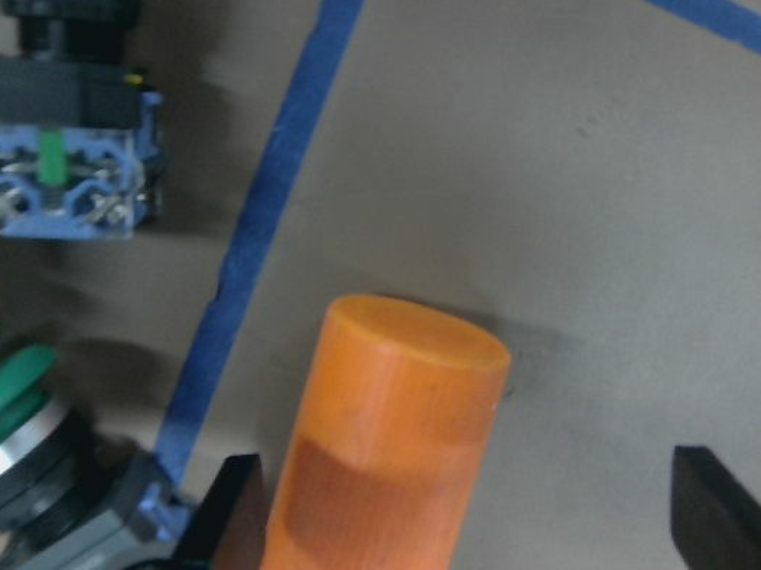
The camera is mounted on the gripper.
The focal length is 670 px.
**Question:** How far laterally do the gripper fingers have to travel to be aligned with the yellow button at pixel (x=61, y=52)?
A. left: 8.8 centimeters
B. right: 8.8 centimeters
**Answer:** A.

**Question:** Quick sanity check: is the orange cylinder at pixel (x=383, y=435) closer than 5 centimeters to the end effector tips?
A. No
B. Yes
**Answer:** B.

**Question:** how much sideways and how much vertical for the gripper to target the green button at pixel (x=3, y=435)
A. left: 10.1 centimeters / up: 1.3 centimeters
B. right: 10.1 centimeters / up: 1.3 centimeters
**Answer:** A.

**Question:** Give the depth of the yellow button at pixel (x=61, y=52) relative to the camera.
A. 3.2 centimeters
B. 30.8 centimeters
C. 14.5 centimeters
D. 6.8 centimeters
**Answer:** C.

